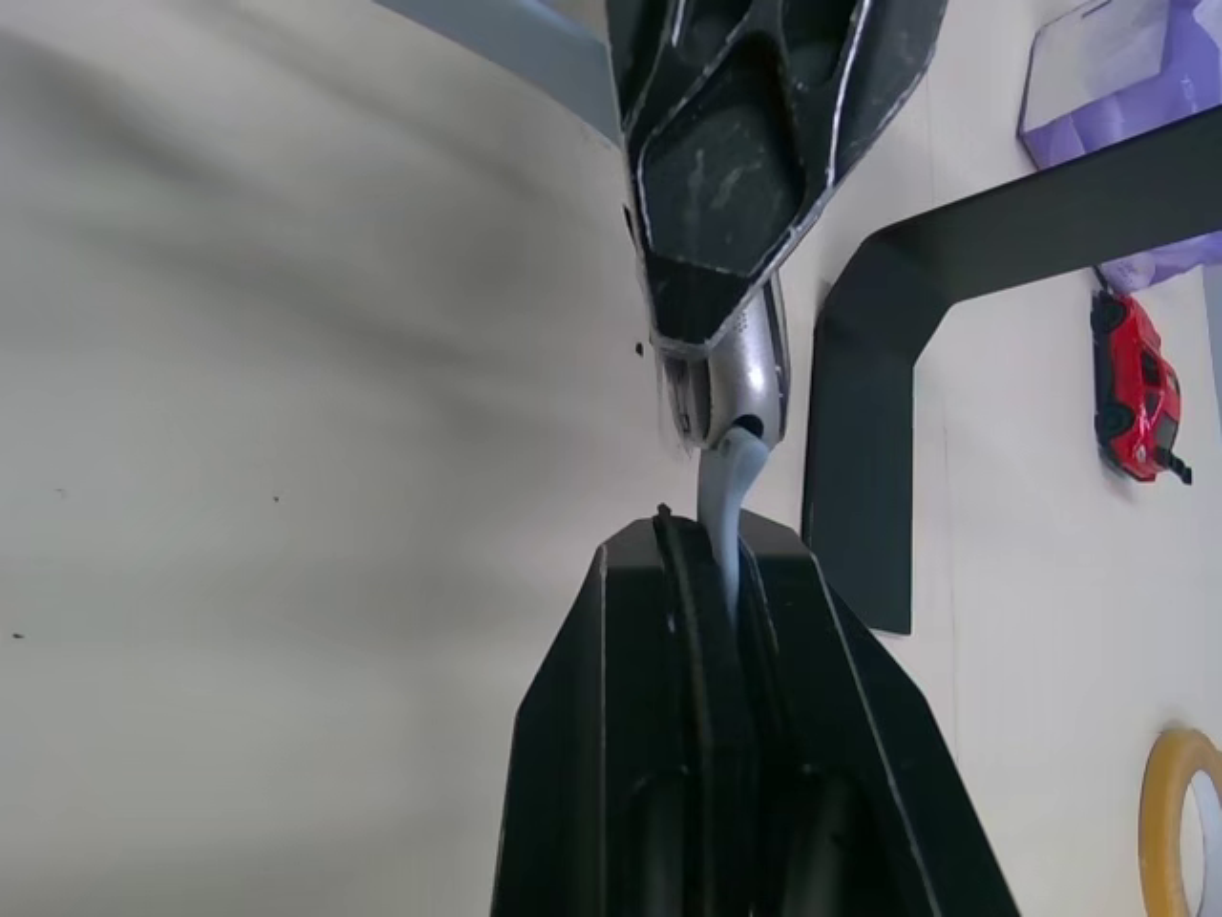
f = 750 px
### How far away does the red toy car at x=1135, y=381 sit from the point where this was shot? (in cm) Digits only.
36.4

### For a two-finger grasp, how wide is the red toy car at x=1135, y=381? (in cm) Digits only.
3.9

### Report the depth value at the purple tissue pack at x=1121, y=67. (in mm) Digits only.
316

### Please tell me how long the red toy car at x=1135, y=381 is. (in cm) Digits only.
9.5

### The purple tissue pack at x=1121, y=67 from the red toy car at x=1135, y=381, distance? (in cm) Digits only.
14.4

